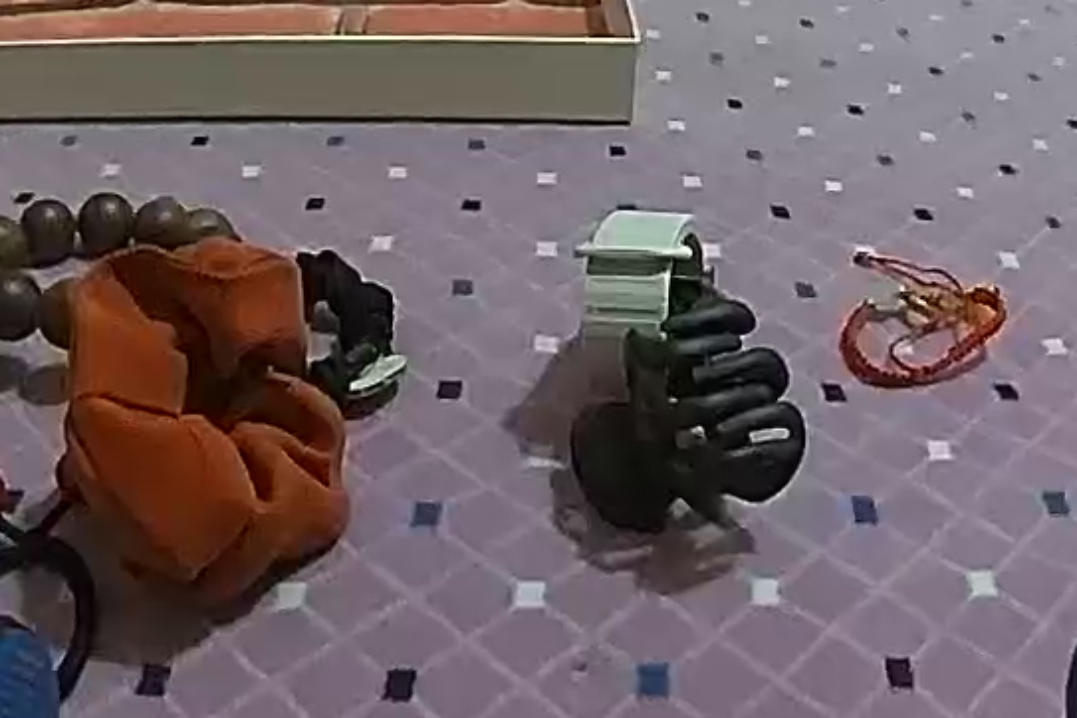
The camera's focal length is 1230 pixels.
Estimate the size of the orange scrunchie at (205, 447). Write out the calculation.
Physical size: about 7.8 cm
Opposite edges: (192, 247), (209, 602)
Size in pixels = sqrt((209 - 192)^2 + (602 - 247)^2) = 355 px
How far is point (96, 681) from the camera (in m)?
0.242
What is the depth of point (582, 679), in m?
0.248
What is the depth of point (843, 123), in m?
0.497
